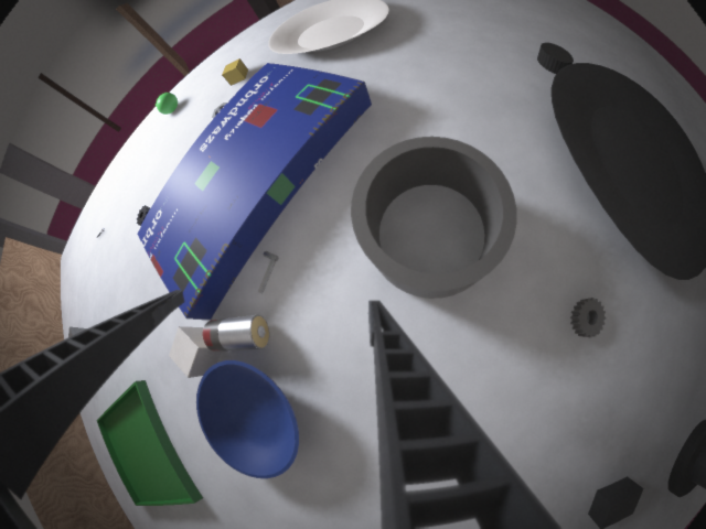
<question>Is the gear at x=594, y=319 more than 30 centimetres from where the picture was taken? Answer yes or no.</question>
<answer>no</answer>
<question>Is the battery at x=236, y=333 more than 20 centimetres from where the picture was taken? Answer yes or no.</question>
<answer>no</answer>
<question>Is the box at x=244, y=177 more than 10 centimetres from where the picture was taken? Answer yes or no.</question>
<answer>yes</answer>
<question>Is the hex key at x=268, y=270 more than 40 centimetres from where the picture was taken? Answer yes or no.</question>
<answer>no</answer>
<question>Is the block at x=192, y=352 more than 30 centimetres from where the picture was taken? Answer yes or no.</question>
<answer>no</answer>
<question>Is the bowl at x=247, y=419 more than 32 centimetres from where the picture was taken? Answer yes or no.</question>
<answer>no</answer>
